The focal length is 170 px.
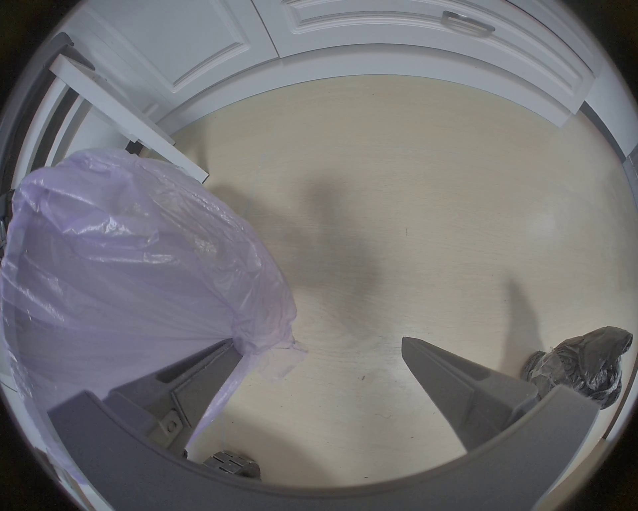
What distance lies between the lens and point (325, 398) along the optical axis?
0.18m

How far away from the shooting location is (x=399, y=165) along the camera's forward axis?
8.56 inches

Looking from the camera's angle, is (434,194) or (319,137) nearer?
(434,194)

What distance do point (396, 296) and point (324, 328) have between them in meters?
0.10

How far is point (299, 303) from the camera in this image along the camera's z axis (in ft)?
0.70

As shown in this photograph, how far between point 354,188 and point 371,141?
0.09 meters

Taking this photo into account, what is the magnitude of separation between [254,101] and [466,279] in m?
0.60

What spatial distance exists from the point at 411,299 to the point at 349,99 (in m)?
0.38

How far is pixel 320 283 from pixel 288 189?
151 millimetres

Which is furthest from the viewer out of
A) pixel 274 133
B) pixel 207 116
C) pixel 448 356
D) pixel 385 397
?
pixel 207 116

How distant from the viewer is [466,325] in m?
0.16

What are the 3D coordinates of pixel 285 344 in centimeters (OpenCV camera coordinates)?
(-4.3, 11.5, 20.7)

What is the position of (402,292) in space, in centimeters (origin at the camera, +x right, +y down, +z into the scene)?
(9.7, 4.3, 18.6)

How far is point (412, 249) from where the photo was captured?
19.2 centimetres

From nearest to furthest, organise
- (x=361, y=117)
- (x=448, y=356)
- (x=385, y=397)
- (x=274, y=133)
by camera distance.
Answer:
(x=448, y=356)
(x=385, y=397)
(x=361, y=117)
(x=274, y=133)

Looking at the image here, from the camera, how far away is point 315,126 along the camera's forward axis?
272 millimetres

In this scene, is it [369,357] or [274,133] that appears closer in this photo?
[369,357]

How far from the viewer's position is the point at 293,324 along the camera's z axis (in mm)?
210

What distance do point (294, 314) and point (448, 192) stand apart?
10.38 inches

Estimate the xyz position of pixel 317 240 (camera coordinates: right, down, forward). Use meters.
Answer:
(-0.002, -0.021, 0.226)

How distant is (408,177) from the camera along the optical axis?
0.691 ft

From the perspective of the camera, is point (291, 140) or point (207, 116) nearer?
point (291, 140)

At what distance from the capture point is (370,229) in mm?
211
